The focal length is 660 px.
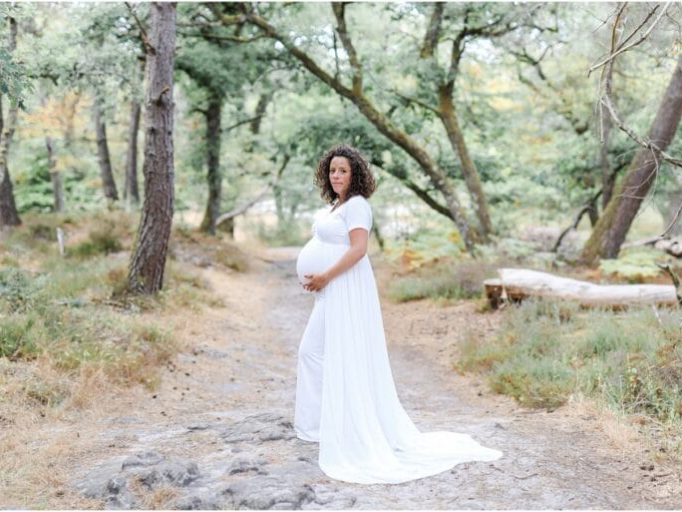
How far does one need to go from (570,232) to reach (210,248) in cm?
955

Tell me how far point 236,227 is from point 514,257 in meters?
23.0

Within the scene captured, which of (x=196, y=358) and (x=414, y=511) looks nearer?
(x=414, y=511)

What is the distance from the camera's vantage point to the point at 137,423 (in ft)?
19.3

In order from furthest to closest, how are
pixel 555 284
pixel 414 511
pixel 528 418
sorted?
pixel 555 284 > pixel 528 418 > pixel 414 511

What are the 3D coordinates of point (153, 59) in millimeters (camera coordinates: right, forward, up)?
(-2741, 9575, 2865)

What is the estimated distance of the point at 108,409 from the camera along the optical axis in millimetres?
6144

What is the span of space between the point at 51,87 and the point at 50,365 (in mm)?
8122

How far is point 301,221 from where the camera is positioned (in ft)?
101

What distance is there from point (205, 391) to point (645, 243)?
10.5 m

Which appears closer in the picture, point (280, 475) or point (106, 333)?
point (280, 475)

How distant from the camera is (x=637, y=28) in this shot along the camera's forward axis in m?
5.15

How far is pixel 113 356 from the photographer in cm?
694

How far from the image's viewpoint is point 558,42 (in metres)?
14.1

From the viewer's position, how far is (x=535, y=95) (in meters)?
17.8

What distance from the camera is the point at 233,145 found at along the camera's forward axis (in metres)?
21.4

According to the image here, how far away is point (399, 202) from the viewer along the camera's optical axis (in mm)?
20997

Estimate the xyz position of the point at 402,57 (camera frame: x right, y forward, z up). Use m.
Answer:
(1.34, 14.31, 4.33)

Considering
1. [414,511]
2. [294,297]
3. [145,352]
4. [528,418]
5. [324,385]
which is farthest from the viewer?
[294,297]

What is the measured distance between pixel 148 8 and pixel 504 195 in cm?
936

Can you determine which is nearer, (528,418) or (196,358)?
(528,418)

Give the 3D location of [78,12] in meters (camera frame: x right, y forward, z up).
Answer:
(-5.16, 12.91, 4.78)

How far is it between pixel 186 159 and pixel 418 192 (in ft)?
22.8
